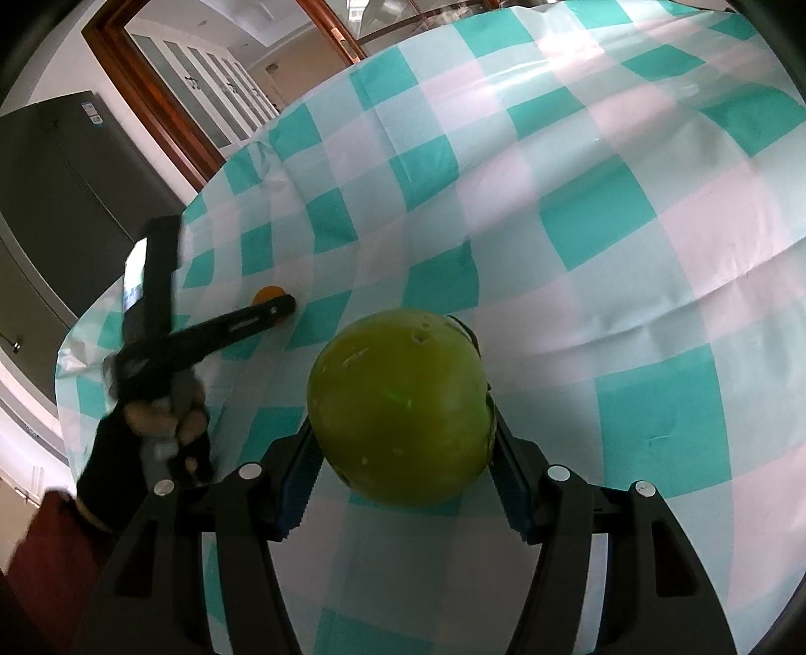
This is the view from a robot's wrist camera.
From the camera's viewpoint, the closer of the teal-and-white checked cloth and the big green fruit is the big green fruit.
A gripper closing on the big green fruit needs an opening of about 50 mm.
